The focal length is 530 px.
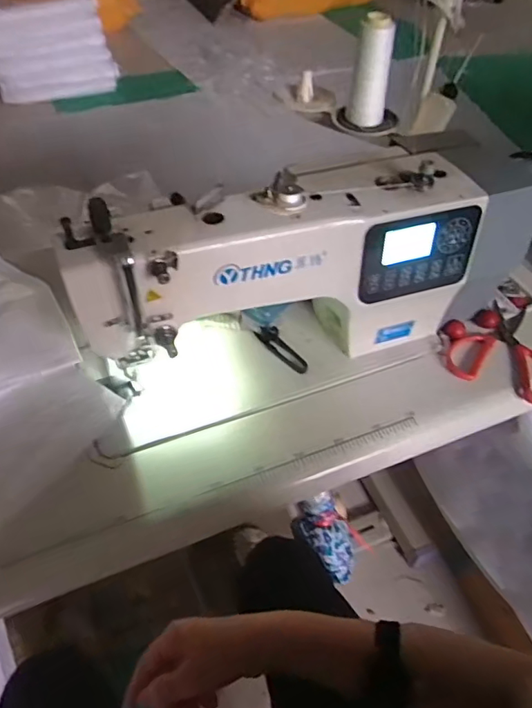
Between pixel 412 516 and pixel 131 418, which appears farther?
pixel 412 516

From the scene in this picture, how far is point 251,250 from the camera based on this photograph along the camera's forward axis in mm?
538

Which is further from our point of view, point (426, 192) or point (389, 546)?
point (389, 546)

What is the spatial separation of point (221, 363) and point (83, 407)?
17.9cm

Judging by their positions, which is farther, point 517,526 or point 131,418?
point 517,526

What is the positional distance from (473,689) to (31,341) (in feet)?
1.898

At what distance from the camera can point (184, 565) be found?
1.259 metres

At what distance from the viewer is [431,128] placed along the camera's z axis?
895 mm

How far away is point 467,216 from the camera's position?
1.962 ft

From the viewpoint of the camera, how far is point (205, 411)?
0.663 meters

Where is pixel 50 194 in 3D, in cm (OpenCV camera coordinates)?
(-69.4, -51.4, 172.6)

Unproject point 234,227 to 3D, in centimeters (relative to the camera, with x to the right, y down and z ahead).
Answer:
(-3.2, -12.9, 53.7)

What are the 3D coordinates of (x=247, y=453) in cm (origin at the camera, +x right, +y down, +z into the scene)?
(-2.1, 11.2, 60.0)

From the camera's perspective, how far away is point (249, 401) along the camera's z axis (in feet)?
2.214

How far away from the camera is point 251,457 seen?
0.600 metres

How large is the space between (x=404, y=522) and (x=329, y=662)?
881mm

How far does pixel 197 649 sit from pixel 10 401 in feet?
1.108

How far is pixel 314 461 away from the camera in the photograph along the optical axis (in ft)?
2.019

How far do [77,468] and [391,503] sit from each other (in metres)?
0.920

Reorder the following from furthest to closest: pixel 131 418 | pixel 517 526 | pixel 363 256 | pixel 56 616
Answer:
pixel 56 616 > pixel 517 526 > pixel 131 418 > pixel 363 256

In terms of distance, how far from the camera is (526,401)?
675 mm

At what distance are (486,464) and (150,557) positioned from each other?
673 mm

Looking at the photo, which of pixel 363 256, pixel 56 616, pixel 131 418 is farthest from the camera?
pixel 56 616
